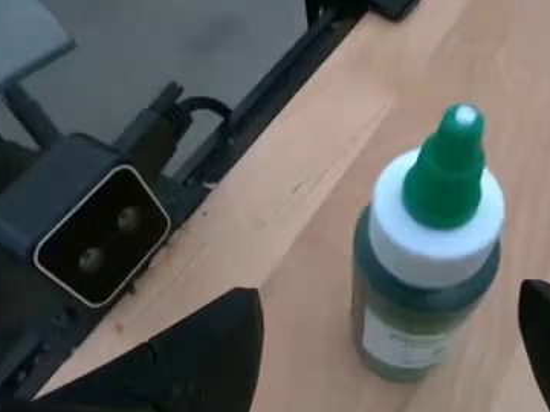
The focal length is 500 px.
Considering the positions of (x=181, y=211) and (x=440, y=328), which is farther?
(x=181, y=211)

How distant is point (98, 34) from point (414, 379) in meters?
1.588

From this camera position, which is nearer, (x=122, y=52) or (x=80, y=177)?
(x=80, y=177)

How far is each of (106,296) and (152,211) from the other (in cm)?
3.4

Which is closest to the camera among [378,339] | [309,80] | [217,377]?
[217,377]

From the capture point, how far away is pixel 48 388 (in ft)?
0.589

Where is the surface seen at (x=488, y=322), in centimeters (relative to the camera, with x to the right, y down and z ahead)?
(7.7, 4.3, 17.1)

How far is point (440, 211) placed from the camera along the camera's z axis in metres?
0.087

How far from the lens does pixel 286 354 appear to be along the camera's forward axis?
0.572 feet

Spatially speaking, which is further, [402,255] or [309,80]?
[309,80]

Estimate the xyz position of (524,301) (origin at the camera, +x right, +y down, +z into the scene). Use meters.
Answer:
(0.052, 0.020, 0.098)

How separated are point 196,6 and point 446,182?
1.602 meters

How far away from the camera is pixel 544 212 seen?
19.1cm

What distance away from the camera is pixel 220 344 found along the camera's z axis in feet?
0.254

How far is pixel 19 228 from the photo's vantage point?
0.155 m

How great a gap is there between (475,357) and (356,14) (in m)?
0.186

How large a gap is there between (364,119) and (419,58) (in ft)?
0.161

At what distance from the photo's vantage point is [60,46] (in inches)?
10.87

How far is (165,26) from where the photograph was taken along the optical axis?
1.520 meters

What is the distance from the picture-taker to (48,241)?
15.5 centimetres

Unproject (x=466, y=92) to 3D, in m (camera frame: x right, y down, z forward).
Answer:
(0.092, -0.055, 0.228)

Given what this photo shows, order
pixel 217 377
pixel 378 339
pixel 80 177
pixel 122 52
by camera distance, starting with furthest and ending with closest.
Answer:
pixel 122 52
pixel 80 177
pixel 378 339
pixel 217 377
